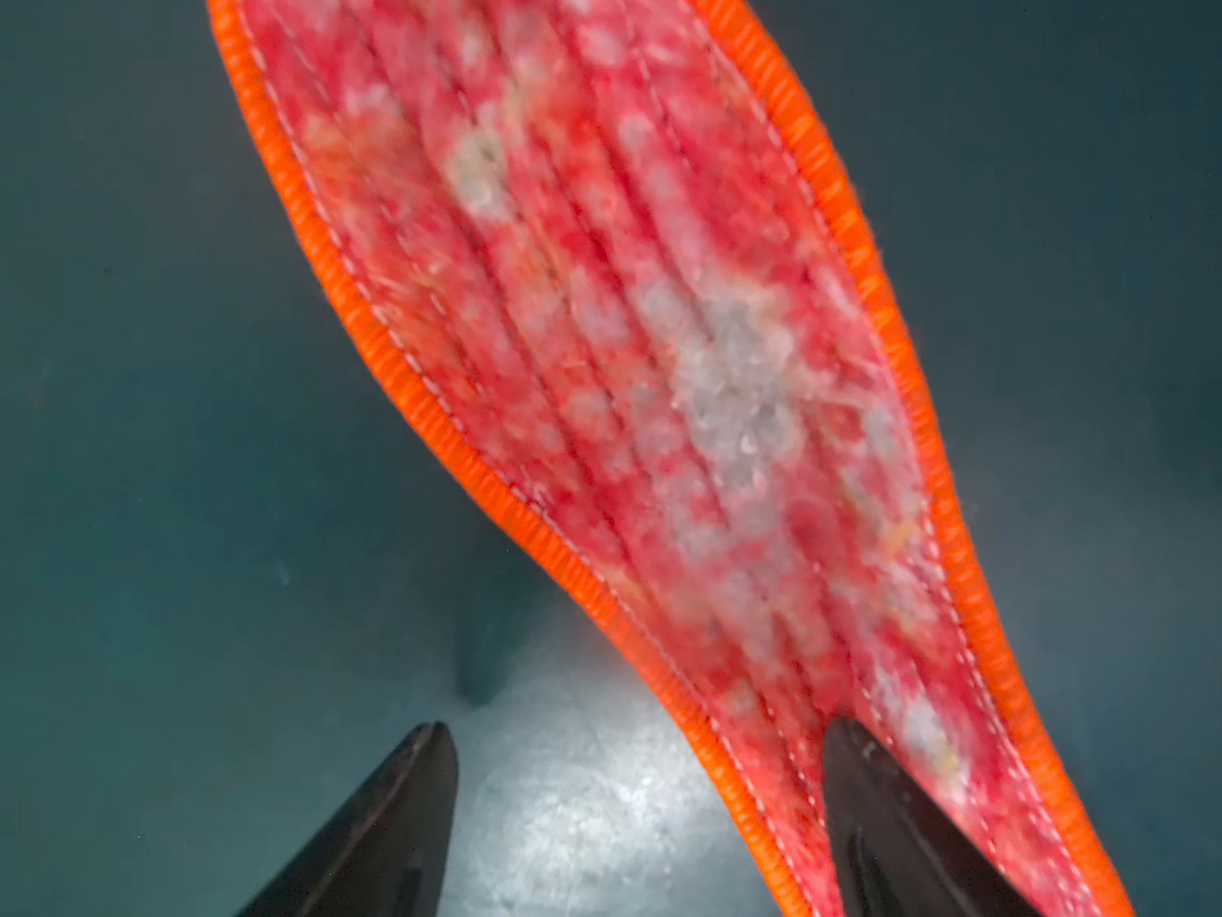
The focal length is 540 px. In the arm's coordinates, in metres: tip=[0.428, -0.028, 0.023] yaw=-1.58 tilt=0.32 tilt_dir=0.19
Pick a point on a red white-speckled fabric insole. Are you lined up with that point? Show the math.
Red white-speckled fabric insole: pixel (568, 209)
Going straight down, the gripper lands at: (646, 723)
Gap right in the image ≈ -0.013 m
Gap up in the image ≈ 0.087 m
Image right, in the arm's axes = (cos(yaw), sin(yaw)) = (cos(-1.58), sin(-1.58)) = (-0.009, -1.000)
Image up, in the arm's axes = (-sin(yaw), cos(yaw)) = (1.000, -0.009)
Move = gap right · image right + gap up · image up = -0.013 · (-0.009, -1.000) + 0.087 · (1.000, -0.009) = (0.087, 0.012) m
Goal = tip + move = (0.428, -0.028) + (0.087, 0.012) = (0.515, -0.016) m
Length of the move = √(0.087² + 0.012²) = 0.088 m
Lined up (within 0.02 m)? 0.088 ≥ 0.02, so no
